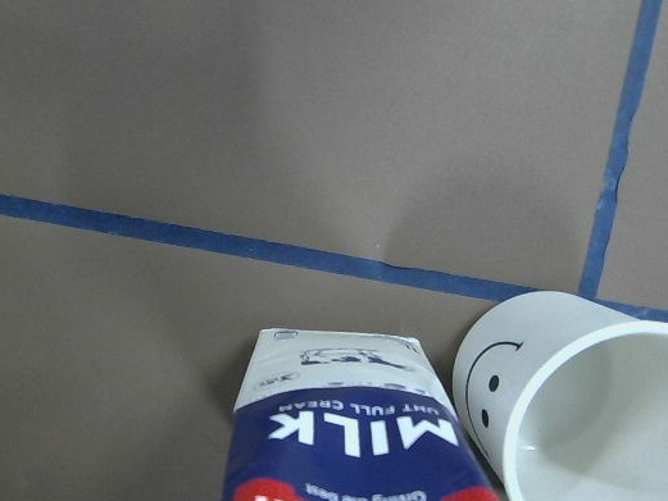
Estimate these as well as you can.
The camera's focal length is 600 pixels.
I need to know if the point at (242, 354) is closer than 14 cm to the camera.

Nope.

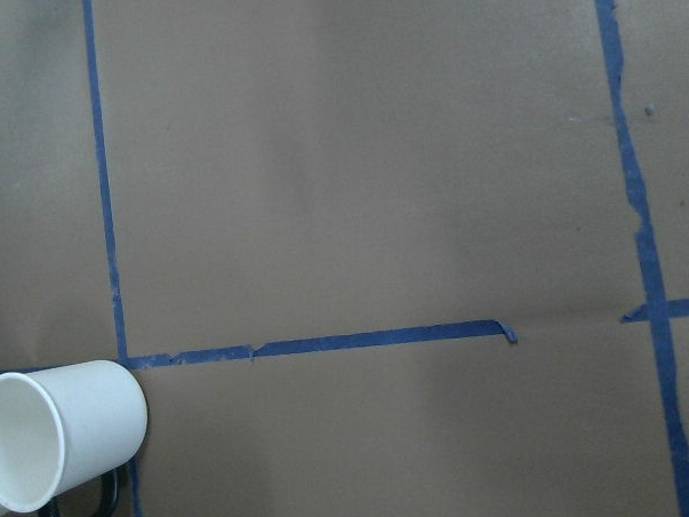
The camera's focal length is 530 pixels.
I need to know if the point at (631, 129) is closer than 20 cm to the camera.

Nope.

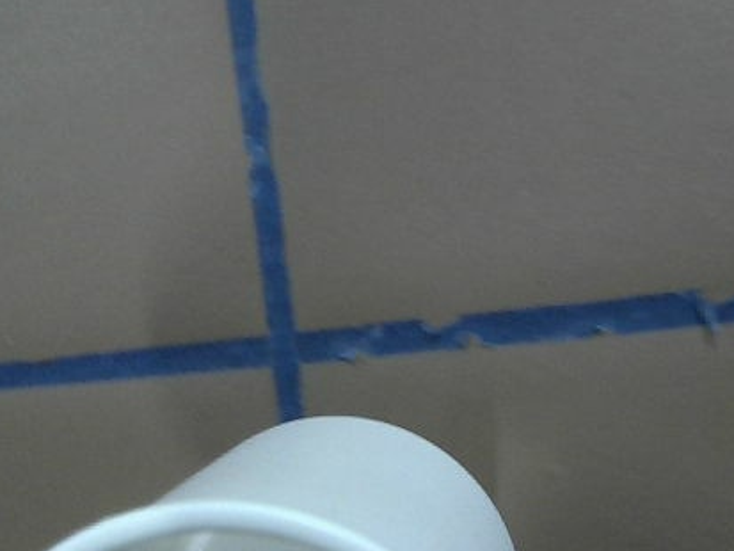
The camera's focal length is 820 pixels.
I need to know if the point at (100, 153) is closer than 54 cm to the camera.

Yep.

